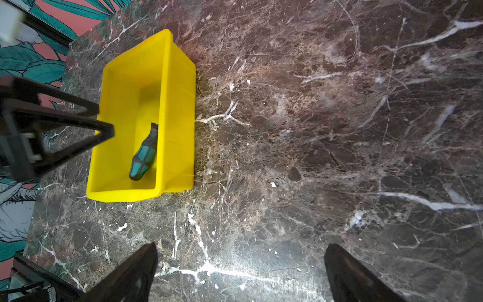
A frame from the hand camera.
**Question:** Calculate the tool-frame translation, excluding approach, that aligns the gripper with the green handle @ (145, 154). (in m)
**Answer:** left 0.167 m and down 0.045 m

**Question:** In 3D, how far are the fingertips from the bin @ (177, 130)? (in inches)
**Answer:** about 8.0 in

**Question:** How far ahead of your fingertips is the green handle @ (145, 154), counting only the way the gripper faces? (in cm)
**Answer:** about 20.1 cm

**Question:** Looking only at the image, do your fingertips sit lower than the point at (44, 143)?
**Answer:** yes

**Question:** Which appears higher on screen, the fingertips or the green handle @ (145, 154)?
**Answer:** the green handle @ (145, 154)

